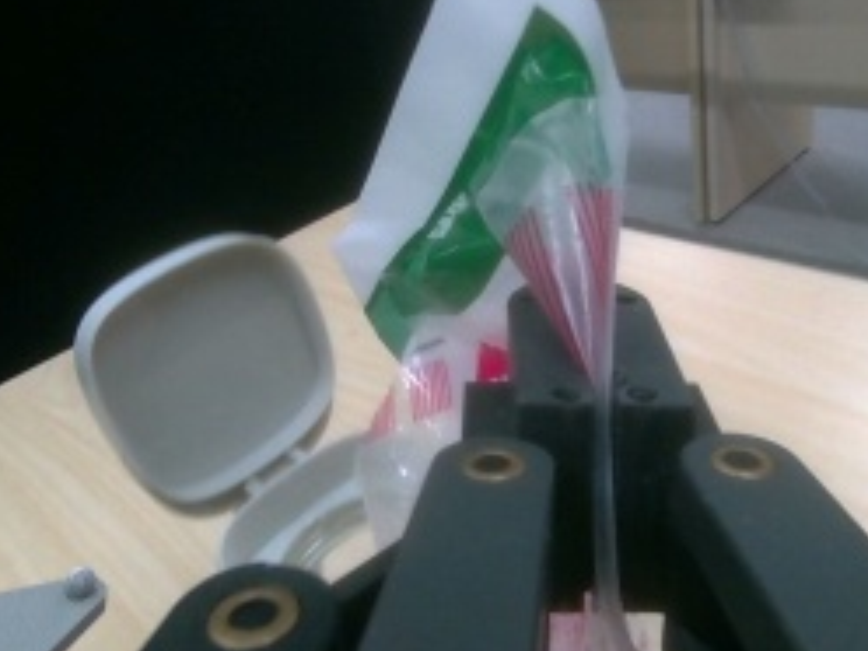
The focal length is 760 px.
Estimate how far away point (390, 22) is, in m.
1.234
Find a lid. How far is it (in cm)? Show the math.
Position in the image: (204, 344)
Opposite edges: (102, 429), (312, 303)
Size in the image = √((312 - 102)² + (429 - 303)²) = 245 px
True size ≈ 7.3 cm
Depth = focal length × true size / size in the image = 760 × 7.3 / 245 = 22.6 cm
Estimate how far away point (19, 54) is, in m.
0.769
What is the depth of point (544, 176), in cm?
10.4
